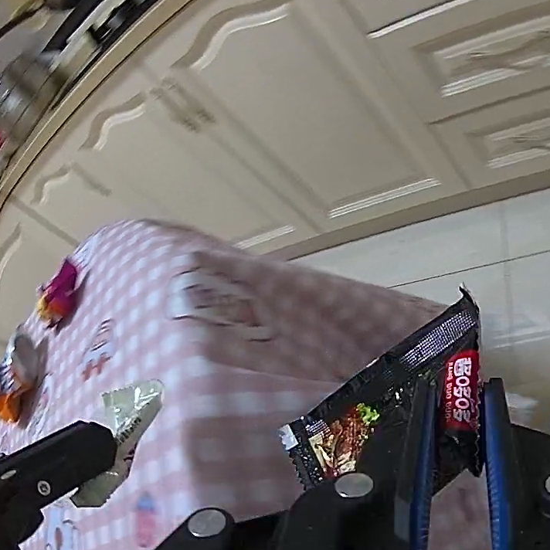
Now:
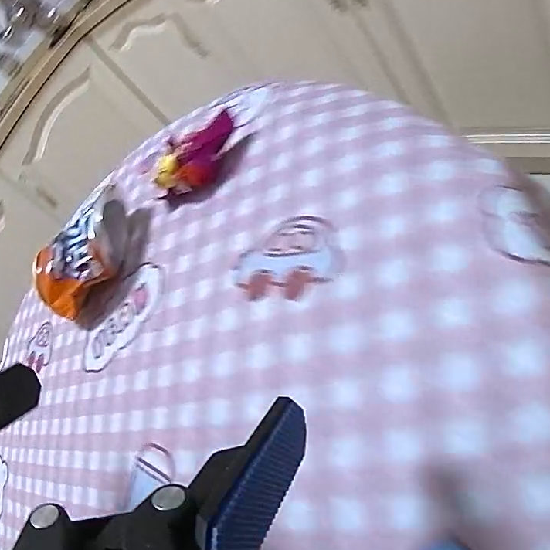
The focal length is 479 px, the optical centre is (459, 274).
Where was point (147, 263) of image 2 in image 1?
[47, 373]
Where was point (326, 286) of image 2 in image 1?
[110, 362]
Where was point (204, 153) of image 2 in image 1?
[61, 291]
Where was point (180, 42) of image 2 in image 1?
[85, 187]
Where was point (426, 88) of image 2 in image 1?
[289, 176]
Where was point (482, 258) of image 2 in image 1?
[162, 323]
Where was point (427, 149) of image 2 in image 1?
[154, 259]
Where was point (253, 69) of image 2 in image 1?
[147, 196]
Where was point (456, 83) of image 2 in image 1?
[311, 165]
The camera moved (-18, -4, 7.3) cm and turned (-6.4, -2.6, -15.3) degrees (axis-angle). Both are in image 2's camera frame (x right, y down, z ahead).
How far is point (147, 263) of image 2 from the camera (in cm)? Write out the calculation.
In image 1: (47, 373)
Lens distortion: too large to triangulate
Depth ~ 27.4 cm
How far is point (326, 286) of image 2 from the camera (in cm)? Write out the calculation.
In image 1: (110, 362)
Lens distortion: too large to triangulate
Depth ~ 20.9 cm
